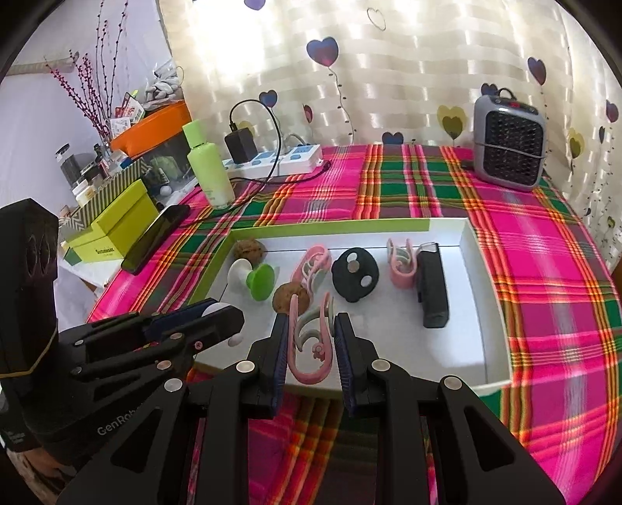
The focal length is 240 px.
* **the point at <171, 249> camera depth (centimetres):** 32.5
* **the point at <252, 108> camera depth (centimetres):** 48.3
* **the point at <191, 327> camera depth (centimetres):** 11.7
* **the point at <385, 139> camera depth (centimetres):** 42.0
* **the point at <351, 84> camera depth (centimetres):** 37.0
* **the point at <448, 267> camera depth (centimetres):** 19.0
